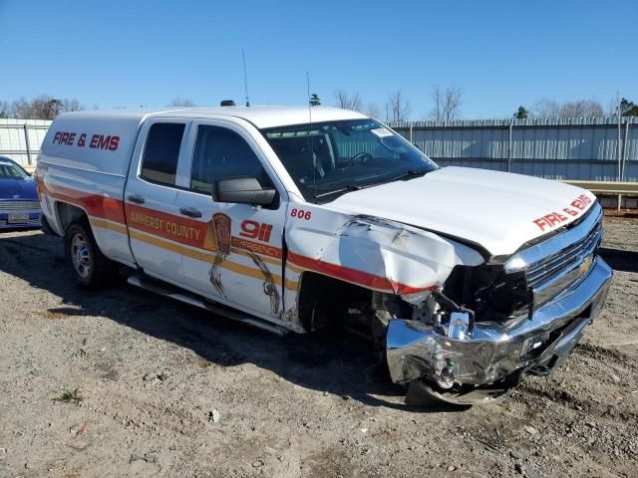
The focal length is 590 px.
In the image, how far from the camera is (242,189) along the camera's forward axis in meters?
4.25

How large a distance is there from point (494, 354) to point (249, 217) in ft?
6.68

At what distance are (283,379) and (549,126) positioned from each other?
54.4ft

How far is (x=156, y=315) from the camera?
6027 mm

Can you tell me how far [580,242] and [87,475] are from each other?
135 inches

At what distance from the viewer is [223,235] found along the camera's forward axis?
4688 millimetres

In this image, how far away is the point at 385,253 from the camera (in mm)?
3582

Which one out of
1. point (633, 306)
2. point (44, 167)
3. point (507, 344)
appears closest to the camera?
point (507, 344)

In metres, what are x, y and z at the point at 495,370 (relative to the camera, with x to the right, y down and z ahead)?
(1.05, 0.78, 3.52)

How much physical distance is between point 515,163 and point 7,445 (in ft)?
58.9

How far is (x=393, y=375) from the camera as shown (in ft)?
11.8

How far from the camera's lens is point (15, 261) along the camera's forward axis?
8695 millimetres

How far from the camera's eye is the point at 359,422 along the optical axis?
3.79 meters

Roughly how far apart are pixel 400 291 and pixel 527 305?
77 cm

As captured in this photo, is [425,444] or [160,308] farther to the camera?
[160,308]

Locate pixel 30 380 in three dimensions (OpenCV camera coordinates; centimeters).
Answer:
(-223, 110, 458)

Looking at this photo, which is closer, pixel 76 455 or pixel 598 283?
pixel 76 455

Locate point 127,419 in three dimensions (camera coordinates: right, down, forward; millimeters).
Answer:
(-1273, 1201, 3932)

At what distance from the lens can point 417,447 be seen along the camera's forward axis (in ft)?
11.4

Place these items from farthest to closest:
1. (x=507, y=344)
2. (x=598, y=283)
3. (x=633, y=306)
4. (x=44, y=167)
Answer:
(x=44, y=167), (x=633, y=306), (x=598, y=283), (x=507, y=344)

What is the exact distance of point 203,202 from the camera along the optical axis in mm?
4863

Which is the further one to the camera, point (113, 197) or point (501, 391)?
point (113, 197)

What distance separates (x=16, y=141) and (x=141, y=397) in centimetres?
2322
